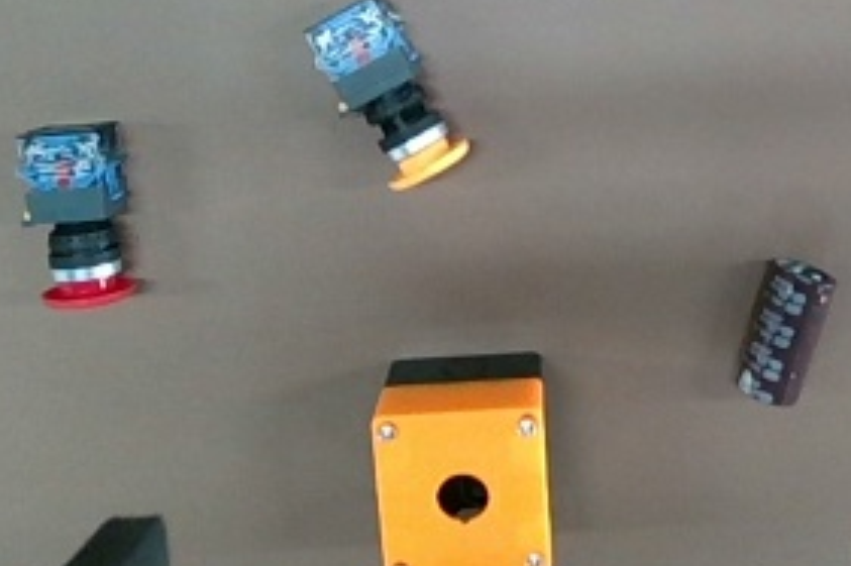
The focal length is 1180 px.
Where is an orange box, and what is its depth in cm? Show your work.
Position in the image: (461, 419)
Opposite edges: (377, 472), (546, 464)
Span in pixels = sqrt((546 - 377)^2 + (472 - 464)^2) = 169 px
Physical span ≈ 7.1 cm
Depth = focal length * physical span / span in pixels = 1180 * 7.1 / 169 = 49.6 cm
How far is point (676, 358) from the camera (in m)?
0.56
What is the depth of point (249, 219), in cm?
52.9
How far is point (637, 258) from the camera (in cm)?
54.3
